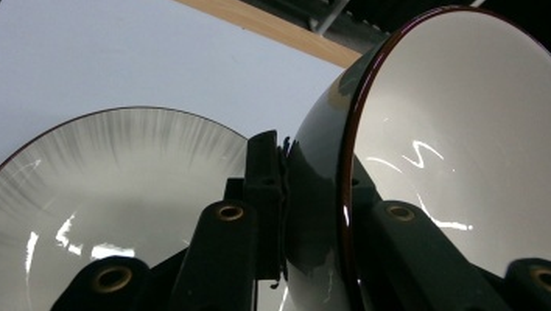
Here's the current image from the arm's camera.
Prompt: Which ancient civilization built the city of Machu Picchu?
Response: Machu Picchu was built by the Inca civilization.

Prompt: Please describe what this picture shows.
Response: A dark gripper is holding the rim of a bowl with a dark exterior and a cream interior, beside another shallow, pale dish with a thin dark rim.

Prompt: For this image, determine the depth of the point at (55, 260).
Response: 0.157 m

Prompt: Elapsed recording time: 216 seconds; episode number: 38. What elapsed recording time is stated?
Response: The stated elapsed recording time is 216 seconds.

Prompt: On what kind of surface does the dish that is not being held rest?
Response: It rests on a pale, white-looking tabletop with a wooden edge.

